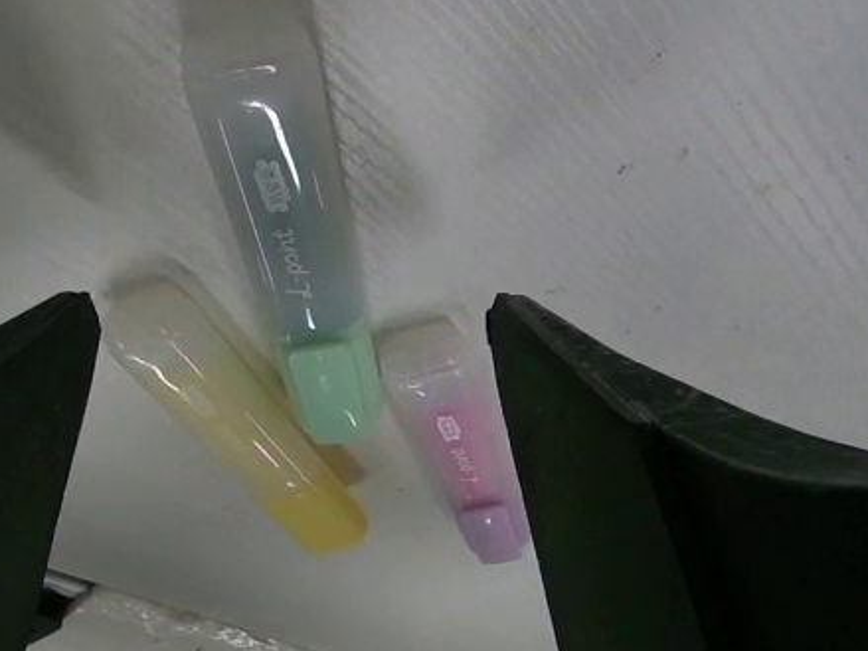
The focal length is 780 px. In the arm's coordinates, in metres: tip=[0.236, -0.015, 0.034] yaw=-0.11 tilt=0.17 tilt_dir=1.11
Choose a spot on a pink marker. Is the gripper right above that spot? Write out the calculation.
Pink marker: pixel (441, 390)
Spot straight below the gripper: (290, 270)
Error right in the image ≈ 0.036 m
Error up in the image ≈ -0.047 m
Image right, in the arm's axes = (cos(yaw), sin(yaw)) = (cos(-0.11), sin(-0.11)) = (0.994, -0.110)
Image up, in the arm's axes = (-sin(yaw), cos(yaw)) = (0.110, 0.994)
Move = error right · image right + error up · image up = 0.036 · (0.994, -0.110) + (-0.047) · (0.110, 0.994) = (0.031, -0.051) m
Target = tip + move = (0.236, -0.015) + (0.031, -0.051) = (0.267, -0.066) m
Length of the move = √(0.031² + (-0.051)²) = 0.060 m
Lined up (within 0.02 m)? 0.060 ≥ 0.02, so no
